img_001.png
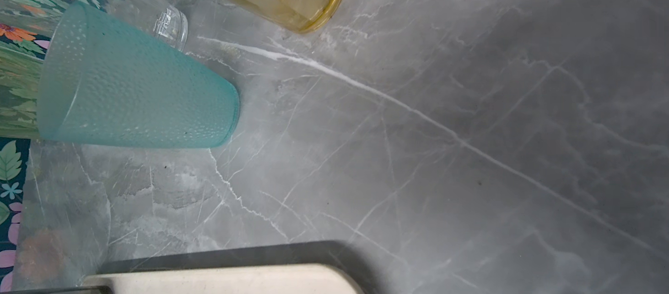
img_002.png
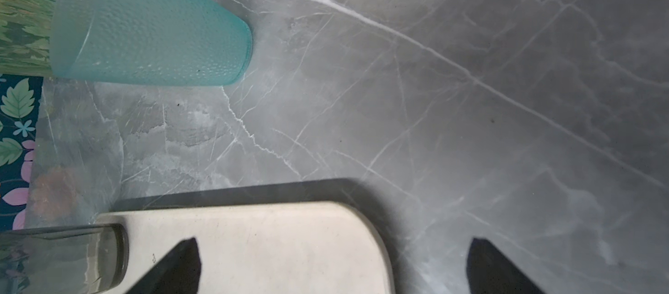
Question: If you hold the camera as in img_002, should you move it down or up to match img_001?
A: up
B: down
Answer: A

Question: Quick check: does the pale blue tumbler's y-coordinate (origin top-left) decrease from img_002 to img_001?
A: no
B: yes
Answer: A

